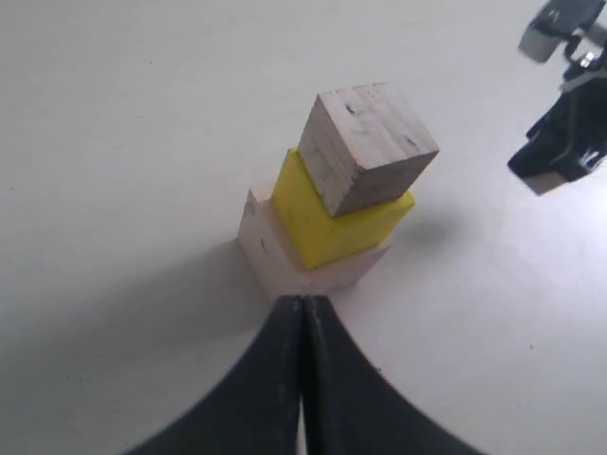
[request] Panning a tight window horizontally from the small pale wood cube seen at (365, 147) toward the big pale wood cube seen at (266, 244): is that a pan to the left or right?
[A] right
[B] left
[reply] B
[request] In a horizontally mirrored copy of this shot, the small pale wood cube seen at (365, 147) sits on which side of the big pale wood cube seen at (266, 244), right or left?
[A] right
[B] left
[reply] B
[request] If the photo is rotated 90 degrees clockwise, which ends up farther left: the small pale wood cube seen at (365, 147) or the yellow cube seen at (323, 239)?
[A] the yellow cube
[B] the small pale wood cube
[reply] A
